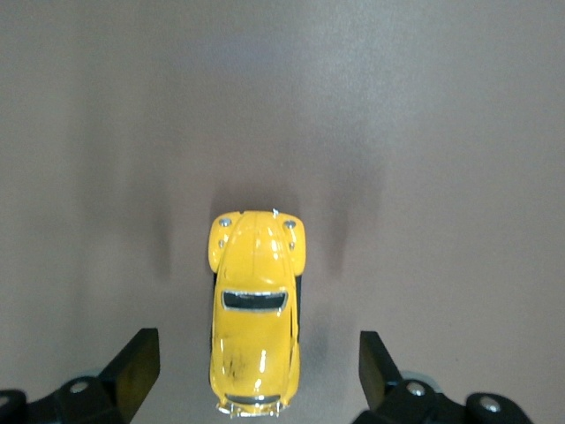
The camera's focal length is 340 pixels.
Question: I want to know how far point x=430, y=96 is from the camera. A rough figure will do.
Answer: 171 millimetres

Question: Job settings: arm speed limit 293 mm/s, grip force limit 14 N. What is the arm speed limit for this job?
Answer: 293 mm/s

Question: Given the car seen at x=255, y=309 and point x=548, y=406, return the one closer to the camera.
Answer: the car seen at x=255, y=309

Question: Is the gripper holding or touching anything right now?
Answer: No, its two black fingers are open and not touching anything.

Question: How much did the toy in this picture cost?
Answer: Can't tell from the photo.

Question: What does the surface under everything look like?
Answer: It is a plain grey surface with a soft sheen and some faint darker streaks.

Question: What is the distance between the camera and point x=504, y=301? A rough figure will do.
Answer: 189 millimetres

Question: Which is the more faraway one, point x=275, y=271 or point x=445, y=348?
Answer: point x=445, y=348

